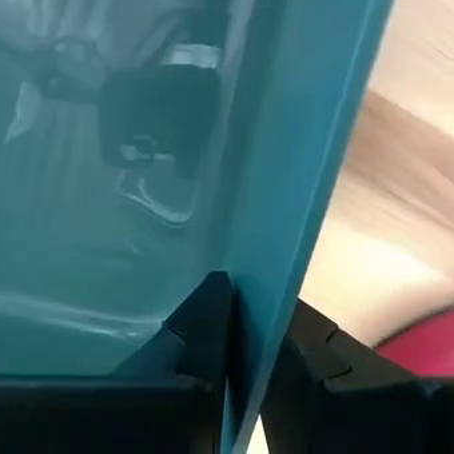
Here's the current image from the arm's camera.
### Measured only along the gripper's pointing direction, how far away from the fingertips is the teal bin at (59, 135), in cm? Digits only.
4.5

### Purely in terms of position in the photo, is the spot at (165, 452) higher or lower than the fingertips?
lower

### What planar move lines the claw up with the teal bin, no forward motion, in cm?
5.7 left, then 3.3 up

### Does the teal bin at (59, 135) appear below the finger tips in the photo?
no

